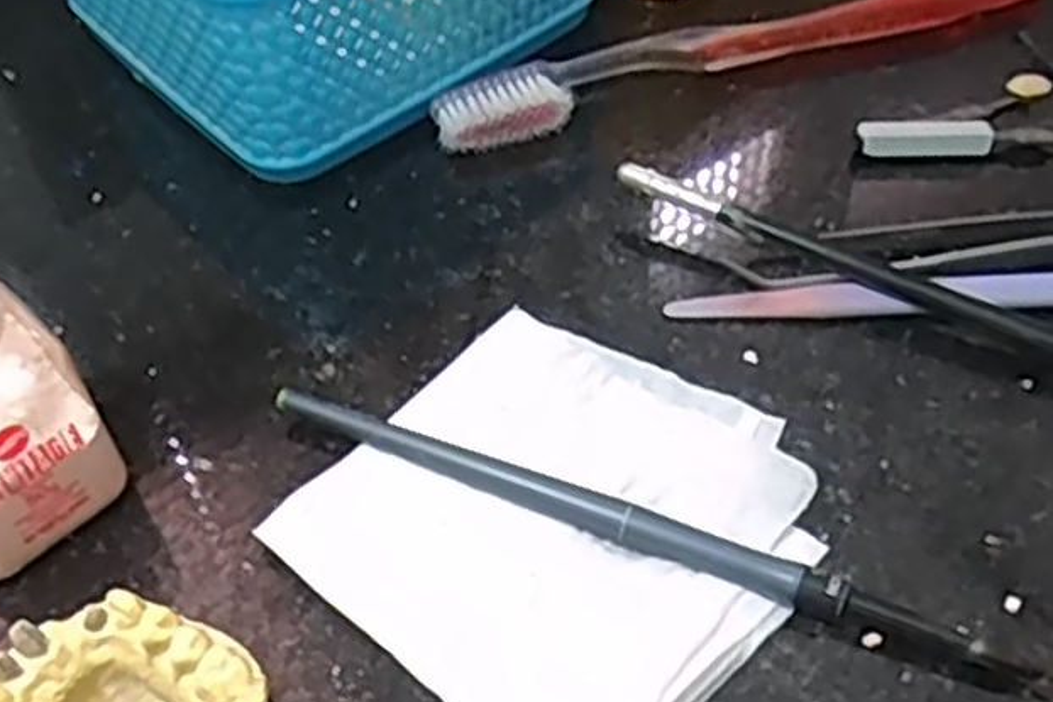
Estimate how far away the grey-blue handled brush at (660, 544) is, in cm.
24.1
